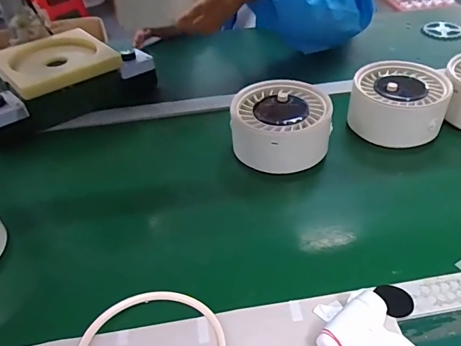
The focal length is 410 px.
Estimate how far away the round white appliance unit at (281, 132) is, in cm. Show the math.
Edge pixels: (230, 126), (332, 126)
Physical size: about 14.8 cm
Apparent size = 332 - 230 = 102 px
Depth = focal length * physical size / apparent size = 410 * 14.8 / 102 = 59.5 cm
